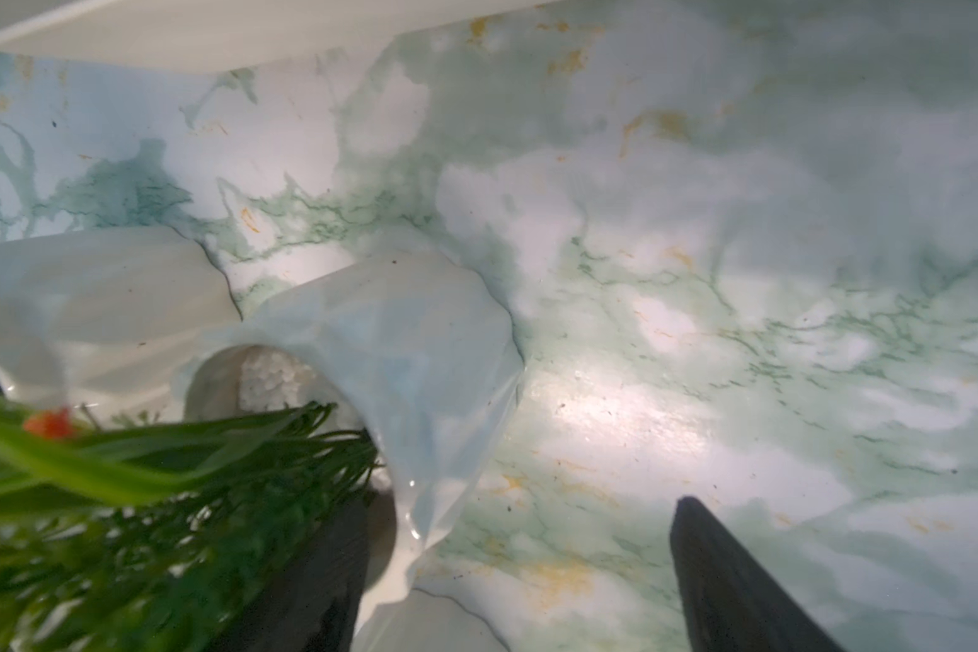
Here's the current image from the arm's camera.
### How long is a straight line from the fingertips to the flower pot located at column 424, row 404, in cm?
3.8

